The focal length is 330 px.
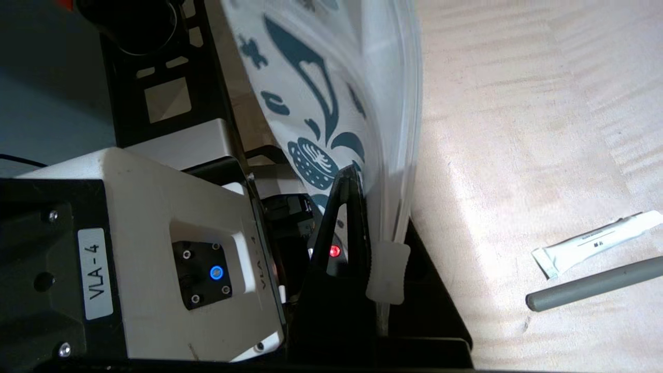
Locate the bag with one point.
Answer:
[320, 77]

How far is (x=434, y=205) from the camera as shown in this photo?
23.6 cm

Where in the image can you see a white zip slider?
(388, 272)

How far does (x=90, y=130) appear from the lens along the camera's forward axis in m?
1.024

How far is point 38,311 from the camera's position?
0.140 metres

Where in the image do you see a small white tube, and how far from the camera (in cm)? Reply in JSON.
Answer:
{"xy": [595, 243], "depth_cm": 19.9}

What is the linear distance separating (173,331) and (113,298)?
0.149 feet

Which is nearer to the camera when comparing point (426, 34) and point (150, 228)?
point (150, 228)

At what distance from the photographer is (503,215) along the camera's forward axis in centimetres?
22.1

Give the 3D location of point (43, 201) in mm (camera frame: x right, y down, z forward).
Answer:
(-129, 7, 149)

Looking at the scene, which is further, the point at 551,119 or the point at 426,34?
the point at 426,34

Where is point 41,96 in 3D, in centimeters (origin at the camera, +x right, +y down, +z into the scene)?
(-72.2, -22.5, 83.0)

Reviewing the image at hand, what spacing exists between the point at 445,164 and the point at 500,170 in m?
0.036

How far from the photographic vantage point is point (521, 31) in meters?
0.241

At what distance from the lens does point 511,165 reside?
0.226 meters

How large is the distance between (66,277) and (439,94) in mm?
242

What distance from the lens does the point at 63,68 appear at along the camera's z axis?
818 millimetres

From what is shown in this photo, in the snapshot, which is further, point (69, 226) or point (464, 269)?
point (464, 269)

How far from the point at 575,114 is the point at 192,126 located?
0.390 meters

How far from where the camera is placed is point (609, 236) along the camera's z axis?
0.198 metres
